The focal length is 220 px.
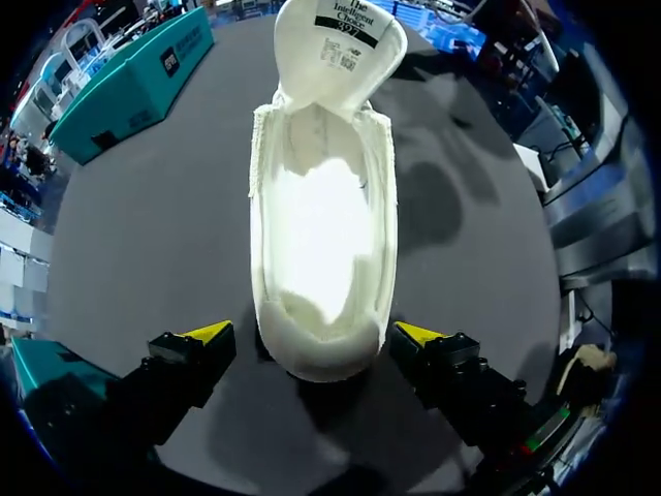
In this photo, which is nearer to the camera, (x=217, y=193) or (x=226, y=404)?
(x=226, y=404)

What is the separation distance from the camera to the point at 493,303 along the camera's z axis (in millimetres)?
180

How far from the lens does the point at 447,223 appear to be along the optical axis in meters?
0.203

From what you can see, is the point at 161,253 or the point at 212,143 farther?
the point at 212,143

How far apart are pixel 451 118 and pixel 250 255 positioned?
342 millimetres

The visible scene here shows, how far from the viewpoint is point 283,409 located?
15.4 centimetres

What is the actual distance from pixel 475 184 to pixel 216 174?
311 mm

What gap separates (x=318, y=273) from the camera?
176mm

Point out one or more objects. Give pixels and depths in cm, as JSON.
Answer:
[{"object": "white shoe", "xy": [325, 238], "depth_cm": 18.0}]

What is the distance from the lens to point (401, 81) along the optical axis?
0.898 ft

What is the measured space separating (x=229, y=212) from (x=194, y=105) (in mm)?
232

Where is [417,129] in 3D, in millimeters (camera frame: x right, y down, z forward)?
(124, -155, 239)

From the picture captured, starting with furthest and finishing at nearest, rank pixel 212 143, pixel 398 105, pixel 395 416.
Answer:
pixel 398 105 > pixel 212 143 > pixel 395 416

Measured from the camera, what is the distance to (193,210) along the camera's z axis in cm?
20.2

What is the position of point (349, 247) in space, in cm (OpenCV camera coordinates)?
(2.1, 0.0, 18.1)

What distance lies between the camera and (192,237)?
194mm

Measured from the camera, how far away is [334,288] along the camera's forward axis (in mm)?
175

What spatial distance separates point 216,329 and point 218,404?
0.141 m
